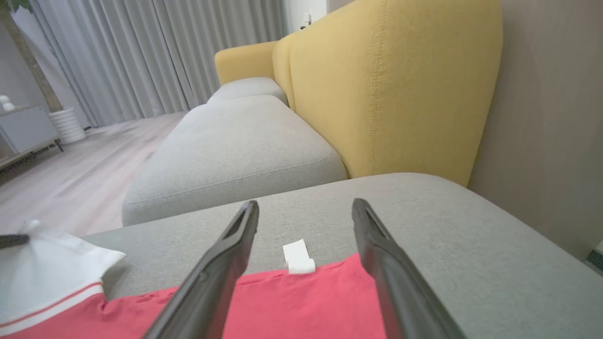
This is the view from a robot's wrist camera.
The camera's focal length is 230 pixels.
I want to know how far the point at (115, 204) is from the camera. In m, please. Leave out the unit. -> 1.201
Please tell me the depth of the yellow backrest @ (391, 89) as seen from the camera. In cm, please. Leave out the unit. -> 44.5
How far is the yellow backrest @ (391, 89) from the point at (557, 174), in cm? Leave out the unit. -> 35.3
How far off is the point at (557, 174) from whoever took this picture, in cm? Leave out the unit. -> 41.7
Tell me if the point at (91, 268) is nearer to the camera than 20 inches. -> yes
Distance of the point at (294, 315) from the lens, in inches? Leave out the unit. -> 7.4
